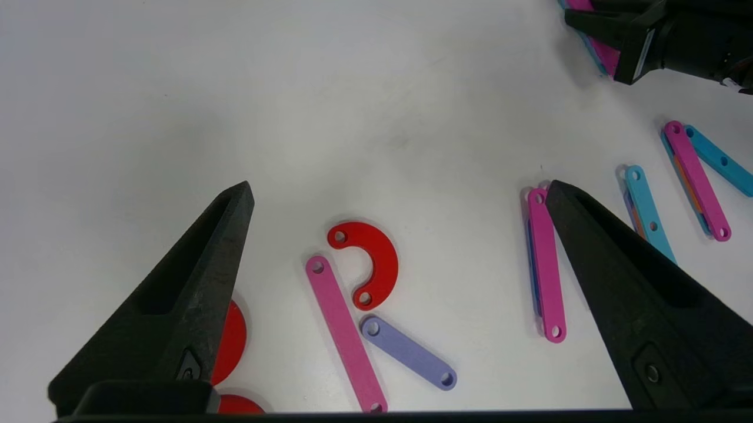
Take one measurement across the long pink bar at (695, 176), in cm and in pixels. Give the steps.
Physical span ≈ 12.8 cm
Edges: (670, 122), (725, 241)
Span in the image = √((725 − 670)² + (241 − 122)²) = 131 px
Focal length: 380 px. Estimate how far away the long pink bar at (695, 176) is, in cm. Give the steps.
Depth = focal length × physical span / span in the image = 380 × 12.8 / 131 = 37.1 cm
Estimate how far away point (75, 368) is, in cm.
6.3
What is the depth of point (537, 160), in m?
0.34
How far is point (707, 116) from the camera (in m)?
0.40
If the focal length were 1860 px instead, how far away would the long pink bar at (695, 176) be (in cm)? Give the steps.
Depth = focal length × physical span / span in the image = 1860 × 12.8 / 131 = 181.7 cm
